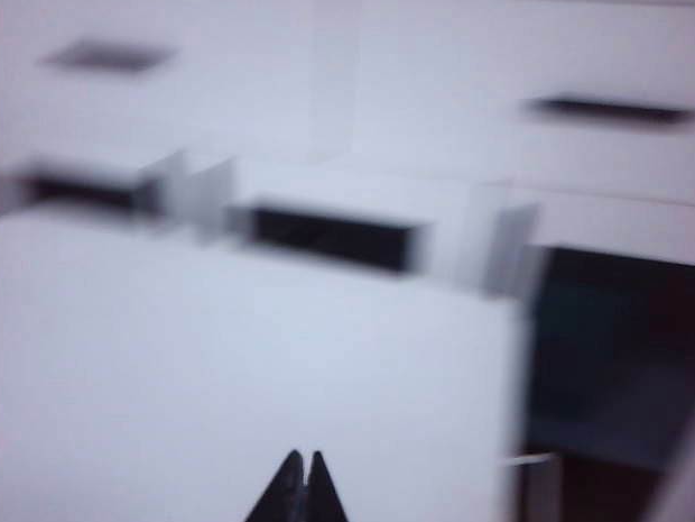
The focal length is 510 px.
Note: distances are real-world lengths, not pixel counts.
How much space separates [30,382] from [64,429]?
75 mm

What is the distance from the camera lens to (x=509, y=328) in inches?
21.41

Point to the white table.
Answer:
(231, 373)

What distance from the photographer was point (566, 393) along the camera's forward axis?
28.23 inches

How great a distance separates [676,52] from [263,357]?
48.3cm

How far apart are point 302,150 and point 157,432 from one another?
37.5cm

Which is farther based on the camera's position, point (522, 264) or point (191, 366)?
point (522, 264)

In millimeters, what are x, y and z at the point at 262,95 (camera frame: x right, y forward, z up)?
(-104, 627, 202)

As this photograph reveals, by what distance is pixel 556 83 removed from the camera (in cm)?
51.8

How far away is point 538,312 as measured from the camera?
2.175 feet

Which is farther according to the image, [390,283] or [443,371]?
[390,283]

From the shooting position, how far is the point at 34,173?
32.01 inches

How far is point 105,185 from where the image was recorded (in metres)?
0.780

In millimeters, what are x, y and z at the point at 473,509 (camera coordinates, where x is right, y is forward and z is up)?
(89, 363, -176)

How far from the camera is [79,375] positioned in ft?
1.539

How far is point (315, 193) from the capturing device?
0.672m

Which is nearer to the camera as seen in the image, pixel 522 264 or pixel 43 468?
pixel 43 468

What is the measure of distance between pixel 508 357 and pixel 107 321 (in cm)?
41.3
